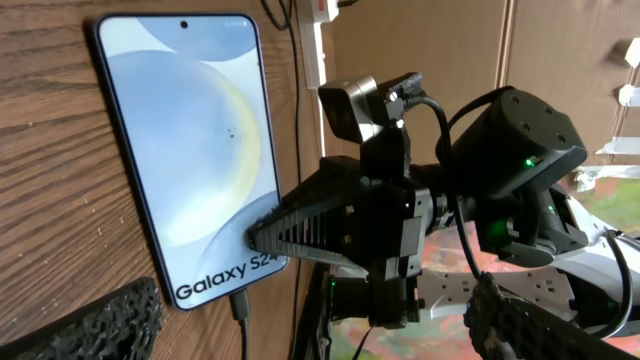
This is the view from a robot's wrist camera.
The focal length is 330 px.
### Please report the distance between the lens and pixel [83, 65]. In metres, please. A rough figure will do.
It's 0.14 m away.

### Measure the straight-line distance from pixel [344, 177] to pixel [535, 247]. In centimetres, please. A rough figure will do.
Straight line: 16 cm.

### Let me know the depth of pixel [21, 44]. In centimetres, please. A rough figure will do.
Approximately 11 cm.

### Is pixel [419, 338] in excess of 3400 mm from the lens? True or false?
False

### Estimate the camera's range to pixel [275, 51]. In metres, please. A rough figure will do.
About 0.39 m.

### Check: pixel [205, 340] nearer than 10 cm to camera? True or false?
False

